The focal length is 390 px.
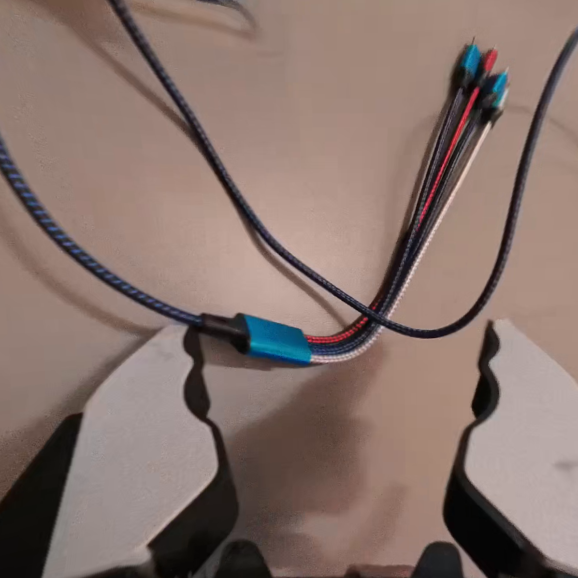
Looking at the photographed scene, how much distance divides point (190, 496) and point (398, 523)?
5.47 inches

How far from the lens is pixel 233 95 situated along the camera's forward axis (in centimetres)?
16.4

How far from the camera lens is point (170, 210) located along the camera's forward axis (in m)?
0.15

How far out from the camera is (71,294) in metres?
0.14

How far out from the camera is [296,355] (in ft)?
0.43

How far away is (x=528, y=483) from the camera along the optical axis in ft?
0.20

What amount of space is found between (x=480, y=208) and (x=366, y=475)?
0.478ft

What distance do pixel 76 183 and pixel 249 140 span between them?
62 millimetres

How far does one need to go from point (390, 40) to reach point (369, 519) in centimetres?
21.8

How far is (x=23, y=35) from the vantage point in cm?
14.5

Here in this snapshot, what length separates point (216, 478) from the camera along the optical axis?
0.07 m

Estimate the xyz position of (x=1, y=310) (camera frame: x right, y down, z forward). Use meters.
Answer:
(-0.086, 0.008, 0.133)

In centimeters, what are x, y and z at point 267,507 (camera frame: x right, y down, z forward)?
(-0.8, 8.8, 14.8)

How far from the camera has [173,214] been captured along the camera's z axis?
0.15 meters

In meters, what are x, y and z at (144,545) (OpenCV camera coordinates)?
(-0.022, 0.040, 0.059)

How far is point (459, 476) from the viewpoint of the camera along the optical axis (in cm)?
6.4
